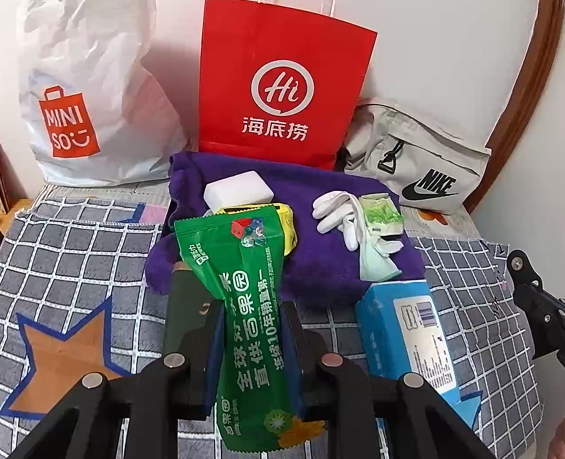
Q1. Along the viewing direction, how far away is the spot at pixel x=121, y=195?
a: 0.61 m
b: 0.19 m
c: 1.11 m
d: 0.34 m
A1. d: 0.34 m

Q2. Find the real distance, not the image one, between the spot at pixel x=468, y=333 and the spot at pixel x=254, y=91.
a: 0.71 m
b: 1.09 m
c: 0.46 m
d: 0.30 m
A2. c: 0.46 m

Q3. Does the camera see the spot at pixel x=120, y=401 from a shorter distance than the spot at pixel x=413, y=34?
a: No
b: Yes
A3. b: Yes

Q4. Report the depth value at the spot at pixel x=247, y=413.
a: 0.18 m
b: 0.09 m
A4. b: 0.09 m

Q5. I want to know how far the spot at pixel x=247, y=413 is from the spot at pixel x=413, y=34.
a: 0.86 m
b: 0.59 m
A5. b: 0.59 m

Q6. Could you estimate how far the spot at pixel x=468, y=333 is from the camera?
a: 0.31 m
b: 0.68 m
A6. a: 0.31 m

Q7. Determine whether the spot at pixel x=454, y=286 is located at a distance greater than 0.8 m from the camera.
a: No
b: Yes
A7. a: No

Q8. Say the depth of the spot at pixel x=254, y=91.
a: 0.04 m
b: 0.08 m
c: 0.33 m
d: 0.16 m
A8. c: 0.33 m

